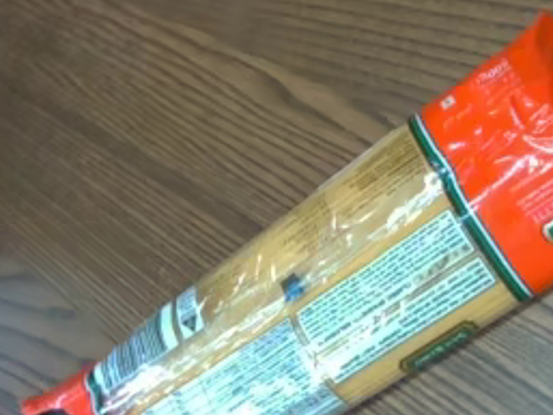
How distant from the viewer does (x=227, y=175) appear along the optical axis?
0.36 metres

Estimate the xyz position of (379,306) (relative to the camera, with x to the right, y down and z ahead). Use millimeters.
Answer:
(40, 37, 261)

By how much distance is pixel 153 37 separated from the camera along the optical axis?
1.390 feet

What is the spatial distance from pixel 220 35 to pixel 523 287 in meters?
0.23

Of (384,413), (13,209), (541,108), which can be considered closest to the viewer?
(541,108)

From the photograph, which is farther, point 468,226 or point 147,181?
point 147,181

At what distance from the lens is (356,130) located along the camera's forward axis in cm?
32.5

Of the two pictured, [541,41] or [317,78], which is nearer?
[541,41]

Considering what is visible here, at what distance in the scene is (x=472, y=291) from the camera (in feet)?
0.81

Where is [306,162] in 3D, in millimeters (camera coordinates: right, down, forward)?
(16, -22, 337)

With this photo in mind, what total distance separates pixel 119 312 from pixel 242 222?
0.09m

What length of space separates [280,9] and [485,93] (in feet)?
0.49

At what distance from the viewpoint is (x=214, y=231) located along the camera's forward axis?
360 millimetres

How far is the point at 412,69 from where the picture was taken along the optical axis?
31.5 cm

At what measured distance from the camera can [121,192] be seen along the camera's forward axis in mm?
404

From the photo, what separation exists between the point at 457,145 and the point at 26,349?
27.6 cm

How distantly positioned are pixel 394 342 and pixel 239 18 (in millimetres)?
209

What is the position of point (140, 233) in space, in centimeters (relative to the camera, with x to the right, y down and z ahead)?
(-6.8, 1.3, 38.9)

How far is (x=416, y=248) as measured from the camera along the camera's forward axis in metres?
0.26

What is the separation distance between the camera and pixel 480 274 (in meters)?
0.24

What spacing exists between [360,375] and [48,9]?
0.34 m

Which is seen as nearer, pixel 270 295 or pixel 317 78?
pixel 270 295

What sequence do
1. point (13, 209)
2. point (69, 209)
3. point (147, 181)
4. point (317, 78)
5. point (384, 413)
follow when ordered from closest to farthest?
point (384, 413) → point (317, 78) → point (147, 181) → point (69, 209) → point (13, 209)
